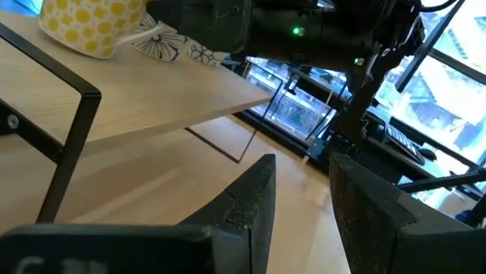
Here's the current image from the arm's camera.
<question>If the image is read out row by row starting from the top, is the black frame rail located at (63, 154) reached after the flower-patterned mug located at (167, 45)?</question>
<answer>yes</answer>
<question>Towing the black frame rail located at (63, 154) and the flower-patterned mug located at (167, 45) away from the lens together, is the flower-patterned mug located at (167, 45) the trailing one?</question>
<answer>no</answer>
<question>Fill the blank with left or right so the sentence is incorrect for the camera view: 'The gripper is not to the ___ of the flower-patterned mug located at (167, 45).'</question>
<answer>right</answer>
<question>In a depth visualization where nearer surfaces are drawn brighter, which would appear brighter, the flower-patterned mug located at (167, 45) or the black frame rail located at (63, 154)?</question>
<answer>the black frame rail</answer>
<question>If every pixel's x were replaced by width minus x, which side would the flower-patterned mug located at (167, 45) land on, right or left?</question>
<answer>right</answer>
